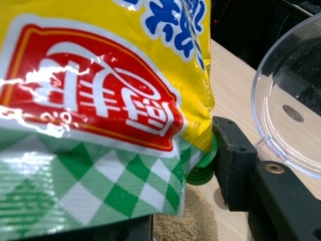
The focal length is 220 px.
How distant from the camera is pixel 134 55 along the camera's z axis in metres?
0.063

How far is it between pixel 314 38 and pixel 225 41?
81.69 inches

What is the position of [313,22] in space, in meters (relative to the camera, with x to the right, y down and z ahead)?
(0.074, -0.048, 0.101)

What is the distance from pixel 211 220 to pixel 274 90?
0.090 meters

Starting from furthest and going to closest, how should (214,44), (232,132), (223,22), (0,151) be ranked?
(223,22) → (214,44) → (232,132) → (0,151)

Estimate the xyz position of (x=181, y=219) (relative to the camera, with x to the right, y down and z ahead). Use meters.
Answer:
(0.012, 0.059, 0.128)

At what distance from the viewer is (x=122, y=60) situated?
0.061 meters

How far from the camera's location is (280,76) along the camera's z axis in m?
0.122

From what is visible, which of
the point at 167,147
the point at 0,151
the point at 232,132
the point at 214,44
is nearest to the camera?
the point at 0,151

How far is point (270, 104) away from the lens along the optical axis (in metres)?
0.126

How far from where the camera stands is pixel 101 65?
5.7 centimetres

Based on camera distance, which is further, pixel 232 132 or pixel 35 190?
pixel 232 132

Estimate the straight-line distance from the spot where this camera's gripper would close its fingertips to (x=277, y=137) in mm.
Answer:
53

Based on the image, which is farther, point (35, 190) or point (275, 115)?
point (275, 115)

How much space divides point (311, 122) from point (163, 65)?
0.098 meters

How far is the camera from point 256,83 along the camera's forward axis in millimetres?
122

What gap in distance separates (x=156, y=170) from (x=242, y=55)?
2069 mm

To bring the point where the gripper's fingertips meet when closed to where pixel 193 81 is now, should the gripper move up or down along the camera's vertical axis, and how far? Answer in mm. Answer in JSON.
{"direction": "up", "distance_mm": 21}

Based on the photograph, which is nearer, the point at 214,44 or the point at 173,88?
the point at 173,88

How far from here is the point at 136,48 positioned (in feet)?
0.209

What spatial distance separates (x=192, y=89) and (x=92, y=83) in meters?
0.039

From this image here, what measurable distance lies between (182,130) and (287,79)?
0.293 ft

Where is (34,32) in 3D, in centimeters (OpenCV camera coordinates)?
(-2.7, -1.9, 4.8)

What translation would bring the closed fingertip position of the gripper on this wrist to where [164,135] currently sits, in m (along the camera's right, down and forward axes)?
(-0.014, -0.002, -0.048)

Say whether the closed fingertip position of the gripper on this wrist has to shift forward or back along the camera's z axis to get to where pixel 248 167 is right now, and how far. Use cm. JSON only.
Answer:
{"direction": "back", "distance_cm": 3.7}

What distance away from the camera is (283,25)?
163.4cm

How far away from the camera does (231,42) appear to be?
76.12 inches
